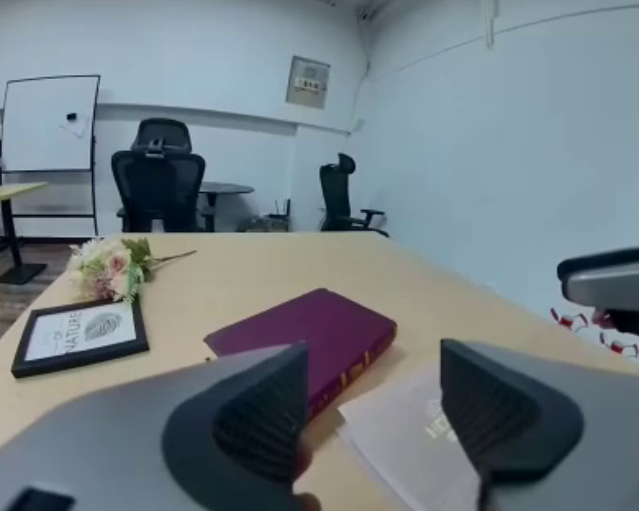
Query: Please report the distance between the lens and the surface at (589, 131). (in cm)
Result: 63.2cm
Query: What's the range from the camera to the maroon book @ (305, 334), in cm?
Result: 32.0cm
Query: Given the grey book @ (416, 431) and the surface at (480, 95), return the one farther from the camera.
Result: the surface at (480, 95)
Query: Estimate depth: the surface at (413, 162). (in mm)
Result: 1849mm
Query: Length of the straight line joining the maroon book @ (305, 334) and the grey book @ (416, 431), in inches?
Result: 6.8in
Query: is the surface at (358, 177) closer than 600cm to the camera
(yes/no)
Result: yes
